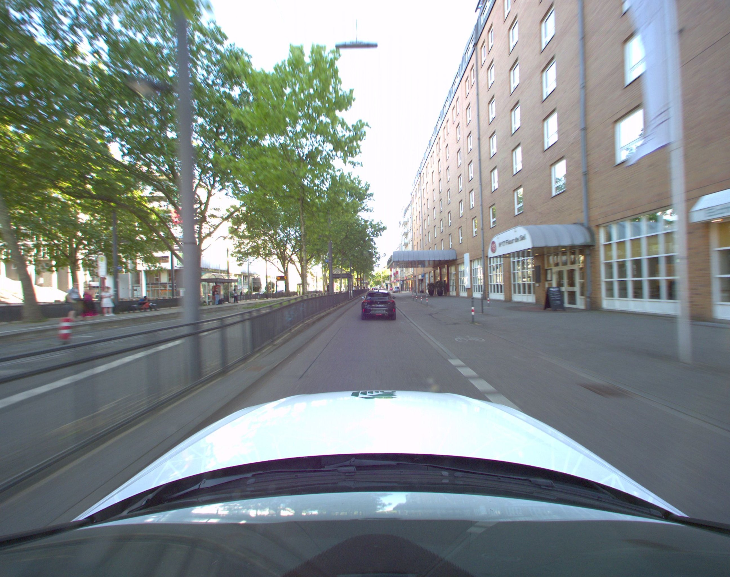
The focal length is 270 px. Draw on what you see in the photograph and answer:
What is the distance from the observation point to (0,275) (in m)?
59.5

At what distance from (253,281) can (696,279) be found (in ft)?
237

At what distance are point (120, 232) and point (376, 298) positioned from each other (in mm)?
35104

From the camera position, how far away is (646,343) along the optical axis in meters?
6.10

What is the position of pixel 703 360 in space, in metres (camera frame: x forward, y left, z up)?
(4.76, -5.81, -1.27)

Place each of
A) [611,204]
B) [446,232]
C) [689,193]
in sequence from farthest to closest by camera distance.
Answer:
1. [446,232]
2. [611,204]
3. [689,193]

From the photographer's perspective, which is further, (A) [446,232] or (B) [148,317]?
(A) [446,232]

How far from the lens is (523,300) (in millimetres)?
18501

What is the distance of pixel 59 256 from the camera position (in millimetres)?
32477

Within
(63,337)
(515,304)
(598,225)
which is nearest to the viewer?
(63,337)

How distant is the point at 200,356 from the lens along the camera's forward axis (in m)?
3.85

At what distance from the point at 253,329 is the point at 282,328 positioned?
190 centimetres

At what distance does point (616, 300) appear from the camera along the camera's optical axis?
11.5 metres

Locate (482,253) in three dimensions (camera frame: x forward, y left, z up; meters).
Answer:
(24.36, -10.02, 2.89)

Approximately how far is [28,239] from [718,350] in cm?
4617

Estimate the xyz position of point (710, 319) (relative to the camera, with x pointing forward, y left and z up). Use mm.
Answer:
(8164, -10179, -955)

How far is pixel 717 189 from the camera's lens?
7870mm

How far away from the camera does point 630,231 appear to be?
40.1 ft

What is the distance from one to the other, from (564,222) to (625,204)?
336 centimetres

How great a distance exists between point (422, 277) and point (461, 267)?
66.2 feet

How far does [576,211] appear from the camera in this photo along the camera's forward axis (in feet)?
43.3

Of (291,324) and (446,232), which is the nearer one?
(291,324)
